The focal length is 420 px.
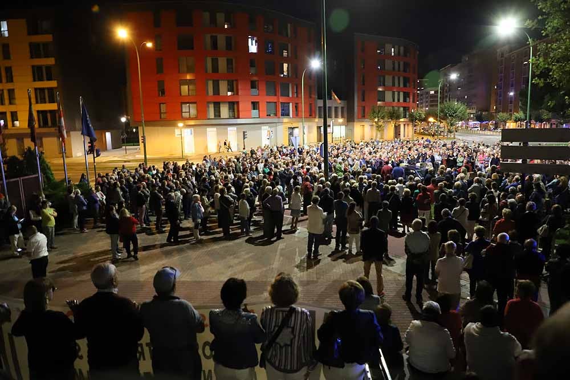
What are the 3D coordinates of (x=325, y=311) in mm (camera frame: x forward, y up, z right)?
(5289, -1521, 503)

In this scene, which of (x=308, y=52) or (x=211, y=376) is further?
(x=308, y=52)

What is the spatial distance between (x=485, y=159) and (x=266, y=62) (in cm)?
3893

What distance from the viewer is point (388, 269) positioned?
9.98 m

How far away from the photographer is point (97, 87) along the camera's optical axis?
2395 inches

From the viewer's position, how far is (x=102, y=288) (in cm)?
397

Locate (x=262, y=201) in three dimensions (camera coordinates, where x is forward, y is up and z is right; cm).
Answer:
(1327, -36, -71)

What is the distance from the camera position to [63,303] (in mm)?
8289

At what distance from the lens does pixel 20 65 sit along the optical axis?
51312 millimetres

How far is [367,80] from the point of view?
77750 mm

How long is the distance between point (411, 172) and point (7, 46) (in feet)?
173

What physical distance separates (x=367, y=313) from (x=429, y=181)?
39.7ft

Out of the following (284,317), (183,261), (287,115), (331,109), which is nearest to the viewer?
(284,317)

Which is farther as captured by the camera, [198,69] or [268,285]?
[198,69]

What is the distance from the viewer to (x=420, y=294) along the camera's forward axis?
806 centimetres

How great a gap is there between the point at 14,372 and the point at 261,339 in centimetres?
299

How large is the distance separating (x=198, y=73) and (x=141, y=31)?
8.17 m

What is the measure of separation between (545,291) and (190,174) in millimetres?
15158

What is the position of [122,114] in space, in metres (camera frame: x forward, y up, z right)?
(66.06, 11.86, -25.37)

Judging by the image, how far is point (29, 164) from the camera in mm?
20266

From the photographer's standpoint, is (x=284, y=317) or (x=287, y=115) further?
(x=287, y=115)

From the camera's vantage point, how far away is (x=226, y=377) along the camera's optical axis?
156 inches

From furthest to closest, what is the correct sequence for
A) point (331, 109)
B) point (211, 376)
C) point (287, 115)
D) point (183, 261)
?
1. point (331, 109)
2. point (287, 115)
3. point (183, 261)
4. point (211, 376)
